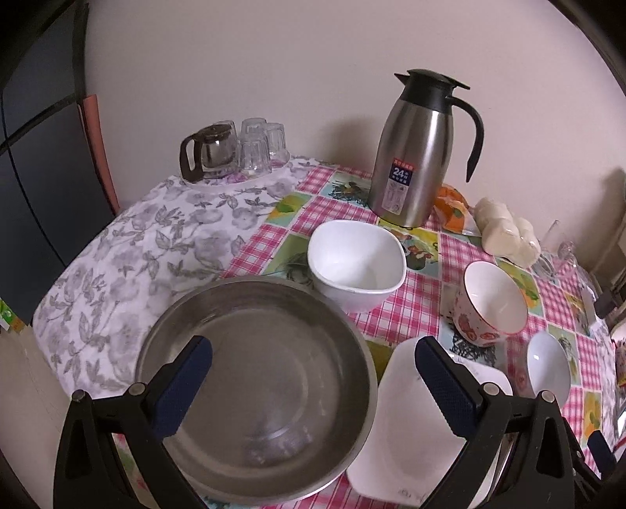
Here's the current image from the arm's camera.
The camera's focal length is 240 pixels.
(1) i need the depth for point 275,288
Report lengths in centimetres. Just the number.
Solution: 26.3
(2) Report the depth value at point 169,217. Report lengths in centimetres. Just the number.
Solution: 39.2
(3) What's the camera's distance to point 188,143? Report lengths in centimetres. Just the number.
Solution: 39.6
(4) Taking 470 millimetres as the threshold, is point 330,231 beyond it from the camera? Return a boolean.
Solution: False
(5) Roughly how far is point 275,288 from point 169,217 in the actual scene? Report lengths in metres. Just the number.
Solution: 0.290
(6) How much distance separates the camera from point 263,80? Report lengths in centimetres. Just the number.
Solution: 47.4
